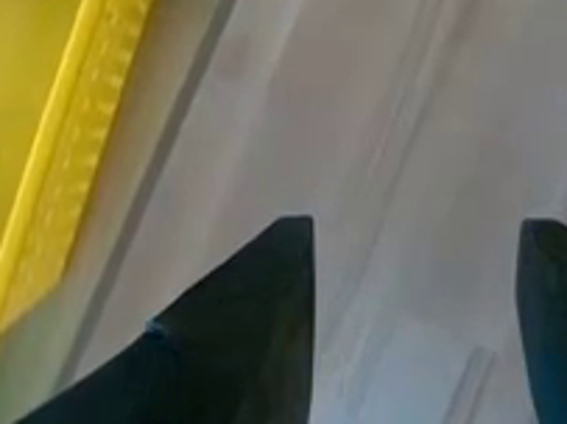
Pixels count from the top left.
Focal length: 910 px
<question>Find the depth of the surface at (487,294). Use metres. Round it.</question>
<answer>0.38 m or so.</answer>
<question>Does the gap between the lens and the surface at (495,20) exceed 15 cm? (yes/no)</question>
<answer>yes</answer>
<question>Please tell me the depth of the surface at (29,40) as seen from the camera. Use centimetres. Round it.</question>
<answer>Approximately 26 cm.</answer>
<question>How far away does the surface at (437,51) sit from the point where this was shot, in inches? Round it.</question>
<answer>It's roughly 15 in from the lens.</answer>
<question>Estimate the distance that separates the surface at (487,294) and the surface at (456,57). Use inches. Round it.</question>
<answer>I'd say 4 in.</answer>
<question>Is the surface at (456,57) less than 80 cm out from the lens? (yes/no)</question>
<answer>yes</answer>
